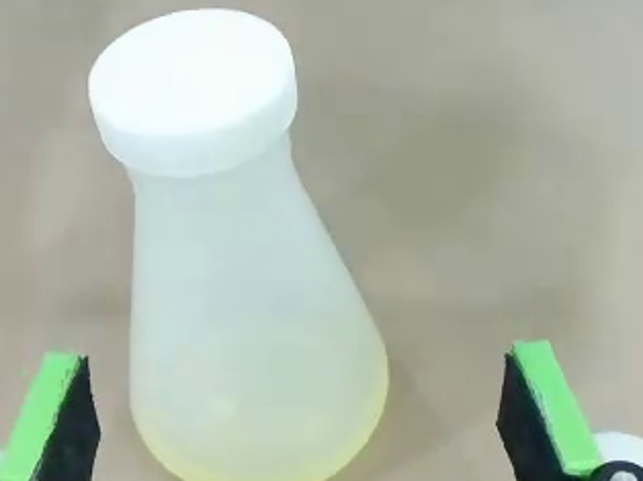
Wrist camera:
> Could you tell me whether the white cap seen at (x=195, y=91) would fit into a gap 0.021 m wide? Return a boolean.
false
